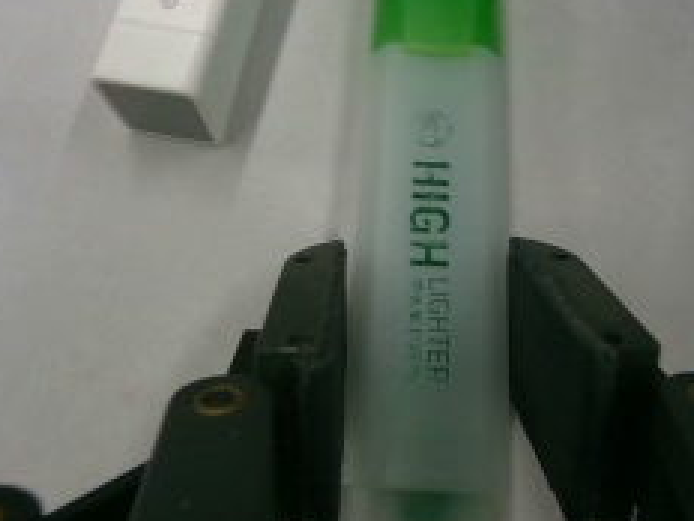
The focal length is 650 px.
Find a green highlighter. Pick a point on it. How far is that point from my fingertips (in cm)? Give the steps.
Where the fingertips would meet: pixel (432, 286), depth ~ 11.2 cm
Green highlighter: pixel (432, 235), depth ~ 9.0 cm
Ahead = object depth - fingertip depth = 9.0 - 11.2 = -2.2 cm
Right of the fingertips ~ -0.2 cm
Down from the fingertips ~ -0.8 cm
Distance = sqrt(ahead**2 + right**2 + down**2) = sqrt((-2.2)**2 + (-0.2)**2 + (-0.8)**2) = 2.3 cm
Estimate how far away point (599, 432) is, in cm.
6.9
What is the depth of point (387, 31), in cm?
11.7
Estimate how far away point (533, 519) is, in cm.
10.2
